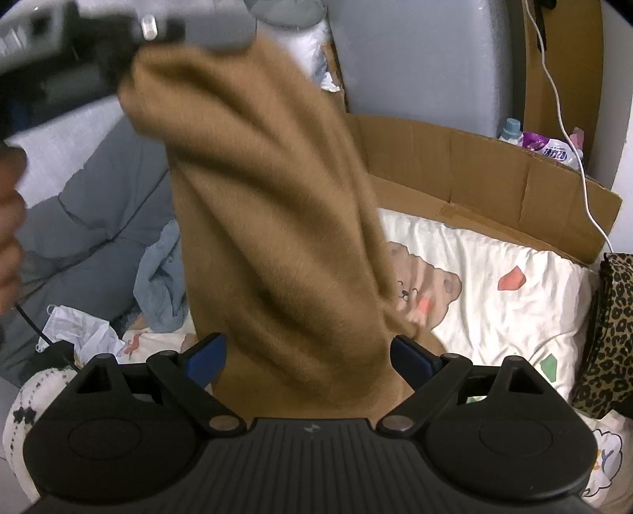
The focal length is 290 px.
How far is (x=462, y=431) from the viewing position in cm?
5.2

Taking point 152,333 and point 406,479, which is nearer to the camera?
point 406,479

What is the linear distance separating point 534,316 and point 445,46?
617 millimetres

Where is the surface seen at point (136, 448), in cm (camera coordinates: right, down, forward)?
(-3.6, 3.7, 4.3)

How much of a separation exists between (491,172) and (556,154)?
176 mm

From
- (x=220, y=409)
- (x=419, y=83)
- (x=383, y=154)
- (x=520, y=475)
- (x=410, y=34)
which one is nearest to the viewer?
(x=520, y=475)

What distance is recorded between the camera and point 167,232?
26.66 inches

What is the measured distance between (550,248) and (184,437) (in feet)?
2.57

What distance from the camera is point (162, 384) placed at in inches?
2.84

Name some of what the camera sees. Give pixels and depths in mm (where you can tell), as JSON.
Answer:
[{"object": "flattened cardboard box", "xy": [474, 178], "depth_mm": 634}, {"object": "brown knit garment", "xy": [273, 221]}]

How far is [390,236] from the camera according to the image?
68.9 centimetres

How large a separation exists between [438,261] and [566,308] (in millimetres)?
313

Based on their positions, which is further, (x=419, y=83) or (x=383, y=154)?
(x=383, y=154)

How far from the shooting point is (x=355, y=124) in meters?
0.81

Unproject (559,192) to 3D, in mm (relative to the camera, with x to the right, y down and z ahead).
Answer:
(529, -165, 460)

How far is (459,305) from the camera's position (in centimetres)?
52.7

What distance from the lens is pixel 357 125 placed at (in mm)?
812

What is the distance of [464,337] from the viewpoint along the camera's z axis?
0.48 m
